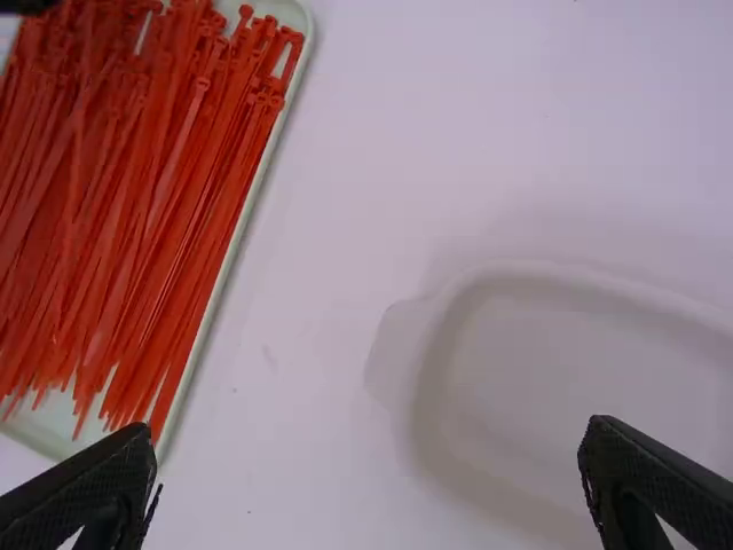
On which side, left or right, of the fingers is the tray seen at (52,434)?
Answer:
Left.
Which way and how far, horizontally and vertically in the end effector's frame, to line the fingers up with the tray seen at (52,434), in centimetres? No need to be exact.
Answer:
24 centimetres left, 18 centimetres down.
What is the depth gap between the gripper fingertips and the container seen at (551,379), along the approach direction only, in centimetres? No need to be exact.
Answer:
14 centimetres.
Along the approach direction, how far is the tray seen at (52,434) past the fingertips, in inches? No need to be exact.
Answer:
7 inches.
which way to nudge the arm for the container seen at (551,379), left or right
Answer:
Right.
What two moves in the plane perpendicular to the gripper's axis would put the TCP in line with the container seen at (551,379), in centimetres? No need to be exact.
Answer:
11 centimetres right, 10 centimetres down.
